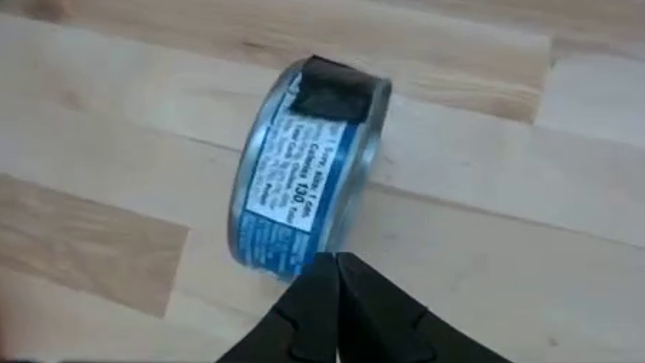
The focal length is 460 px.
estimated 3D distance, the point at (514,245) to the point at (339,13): 14 centimetres
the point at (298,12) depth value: 24 centimetres
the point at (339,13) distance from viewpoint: 23 centimetres
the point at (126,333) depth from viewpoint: 22 centimetres
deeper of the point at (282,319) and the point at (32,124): The point at (32,124)
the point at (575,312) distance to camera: 21 centimetres
